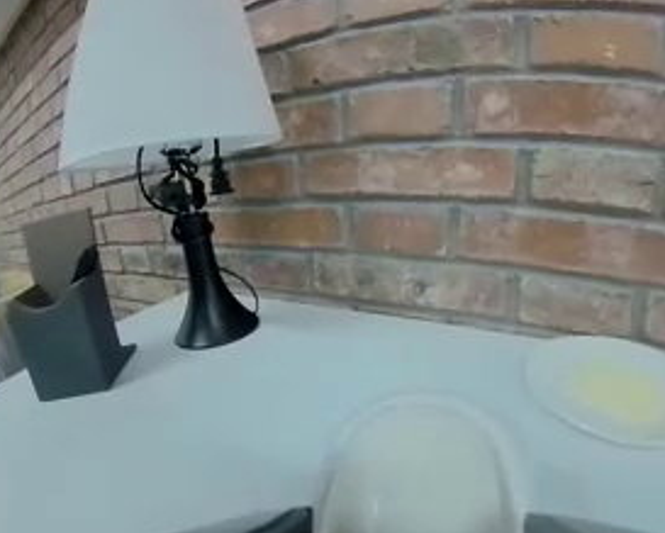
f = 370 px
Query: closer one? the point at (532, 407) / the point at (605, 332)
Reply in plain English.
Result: The closer one is the point at (532, 407).
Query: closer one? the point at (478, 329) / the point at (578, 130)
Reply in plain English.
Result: The closer one is the point at (578, 130).
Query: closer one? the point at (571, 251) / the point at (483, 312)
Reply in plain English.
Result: The closer one is the point at (571, 251).
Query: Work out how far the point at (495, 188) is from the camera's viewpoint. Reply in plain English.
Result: 0.314 m.
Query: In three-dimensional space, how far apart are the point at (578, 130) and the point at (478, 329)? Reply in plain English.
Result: 0.211 m
